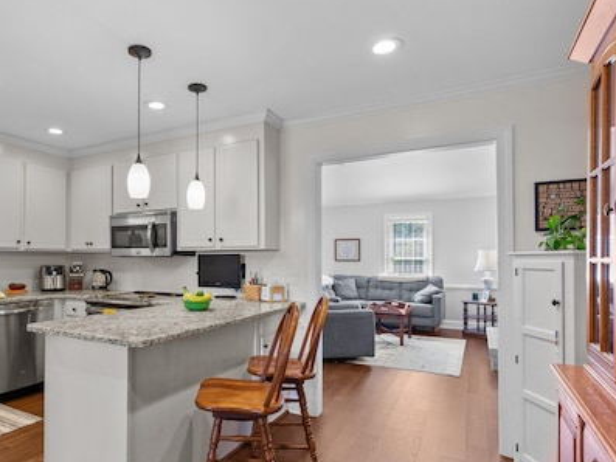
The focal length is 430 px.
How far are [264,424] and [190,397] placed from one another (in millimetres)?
512

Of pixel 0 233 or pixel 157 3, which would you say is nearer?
pixel 157 3

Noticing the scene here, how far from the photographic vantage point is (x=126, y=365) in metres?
1.81

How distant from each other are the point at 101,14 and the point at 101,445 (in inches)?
82.3

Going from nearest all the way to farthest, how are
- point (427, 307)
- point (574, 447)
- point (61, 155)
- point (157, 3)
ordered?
point (574, 447)
point (157, 3)
point (61, 155)
point (427, 307)

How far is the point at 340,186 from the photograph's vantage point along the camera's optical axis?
7375 millimetres

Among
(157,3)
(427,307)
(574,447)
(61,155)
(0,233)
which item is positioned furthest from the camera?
(427,307)

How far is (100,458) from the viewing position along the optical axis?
1.85 metres

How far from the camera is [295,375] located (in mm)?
2502

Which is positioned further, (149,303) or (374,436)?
(149,303)

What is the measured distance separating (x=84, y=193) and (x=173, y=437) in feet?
10.5

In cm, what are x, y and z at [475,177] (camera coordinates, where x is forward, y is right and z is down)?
(690, 235, -75)

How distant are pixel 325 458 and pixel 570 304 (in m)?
1.63

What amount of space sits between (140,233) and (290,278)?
5.16 ft

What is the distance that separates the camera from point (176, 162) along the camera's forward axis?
3908 millimetres

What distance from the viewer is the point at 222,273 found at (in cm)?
394

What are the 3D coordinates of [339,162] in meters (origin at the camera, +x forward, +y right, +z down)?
(3.72, 0.22, -0.56)

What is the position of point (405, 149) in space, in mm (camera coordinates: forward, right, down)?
(3465, 690, -596)

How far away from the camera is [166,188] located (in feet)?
12.9

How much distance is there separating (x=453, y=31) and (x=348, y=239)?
6.93m

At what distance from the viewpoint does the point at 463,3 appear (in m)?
2.26

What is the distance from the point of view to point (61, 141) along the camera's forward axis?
4.16 meters

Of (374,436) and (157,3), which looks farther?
(374,436)
